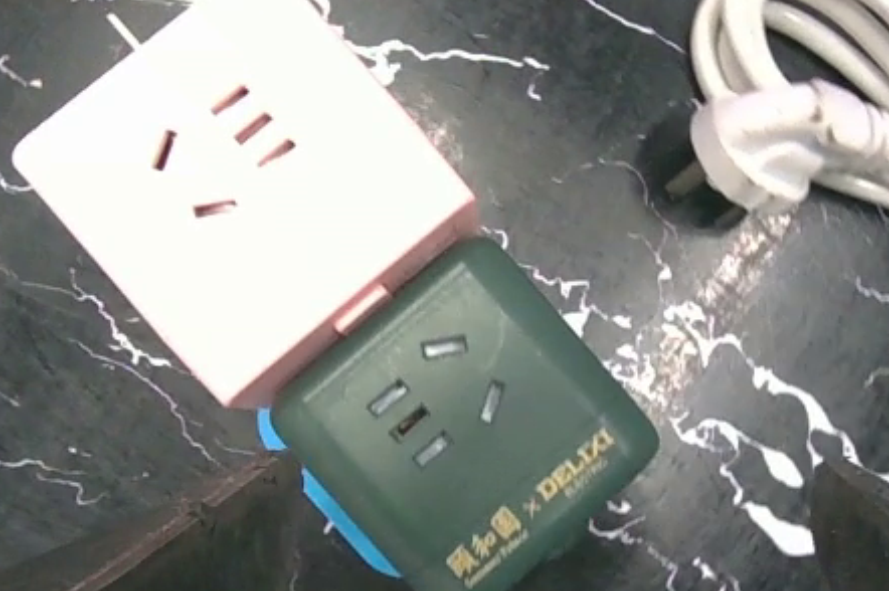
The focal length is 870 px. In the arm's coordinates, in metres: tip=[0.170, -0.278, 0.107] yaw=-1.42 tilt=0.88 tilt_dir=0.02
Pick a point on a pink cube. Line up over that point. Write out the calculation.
Pink cube: at (242, 183)
Where the gripper would land: (539, 464)
Error right in the picture ≈ -0.053 m
Error up in the picture ≈ 0.051 m
Picture right, in the arm's axes = (cos(yaw), sin(yaw)) = (cos(-1.42), sin(-1.42)) = (0.150, -0.989)
Picture up, in the arm's axes = (-sin(yaw), cos(yaw)) = (0.989, 0.150)
Move = error right × picture right + error up × picture up = -0.053 × (0.150, -0.989) + 0.051 × (0.989, 0.150) = (0.042, 0.060) m
Target = tip + move = (0.170, -0.278) + (0.042, 0.060) = (0.212, -0.218) m
Length of the move = √(0.042² + 0.060²) = 0.073 m
Lined up to begin with (within 0.02 m)? 0.073 ≥ 0.02, so no
